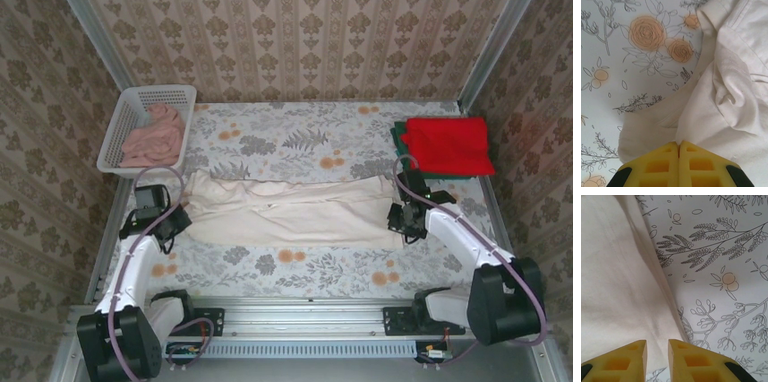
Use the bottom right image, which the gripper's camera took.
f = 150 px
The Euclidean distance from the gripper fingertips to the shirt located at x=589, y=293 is 8 centimeters.
